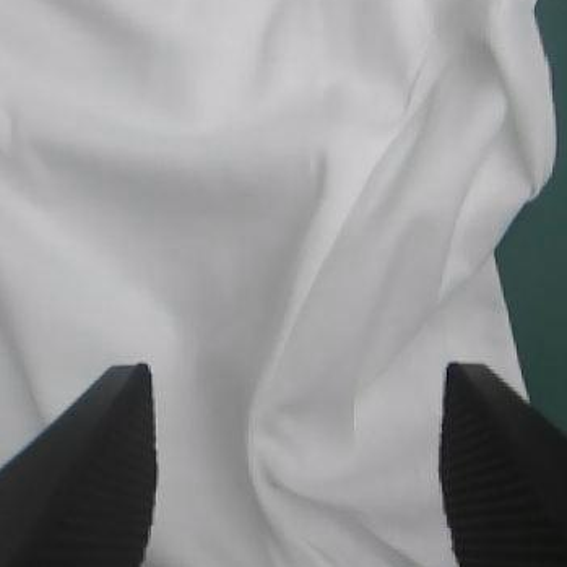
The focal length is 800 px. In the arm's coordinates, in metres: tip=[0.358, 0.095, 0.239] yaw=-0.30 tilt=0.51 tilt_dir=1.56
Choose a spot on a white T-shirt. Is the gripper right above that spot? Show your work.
White T-shirt: pixel (203, 119)
Going straight down, the gripper lands at: (354, 360)
Error right in the image ~ -0.050 m
Error up in the image ~ 0.080 m
Image right, in the arm's axes = (cos(yaw), sin(yaw)) = (cos(-0.30), sin(-0.30)) = (0.955, -0.296)
Image up, in the arm's axes = (-sin(yaw), cos(yaw)) = (0.296, 0.955)
Move = error right * image right + error up * image up = -0.050 * (0.955, -0.296) + 0.080 * (0.296, 0.955) = (-0.024, 0.091) m
New position = tip + move = (0.358, 0.095) + (-0.024, 0.091) = (0.334, 0.186) m
Length of the move = sqrt((-0.024)**2 + 0.091**2) = 0.094 m
Lined up (within 0.02 m)? 0.094 >= 0.02, so no
